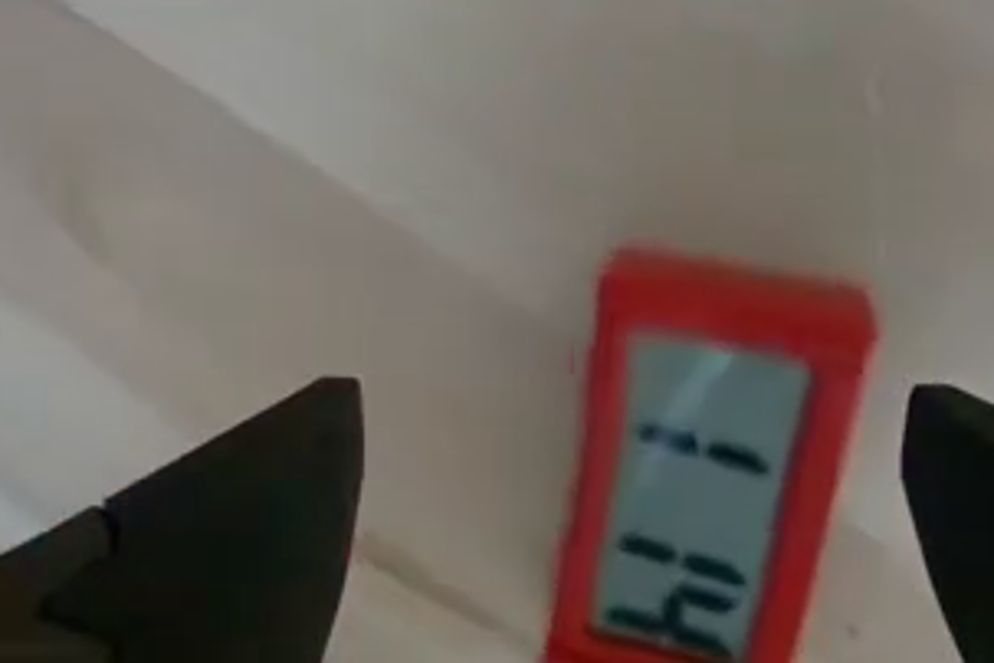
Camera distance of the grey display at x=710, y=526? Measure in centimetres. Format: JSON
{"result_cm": 14.4}
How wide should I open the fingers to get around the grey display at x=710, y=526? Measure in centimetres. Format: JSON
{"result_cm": 2.1}
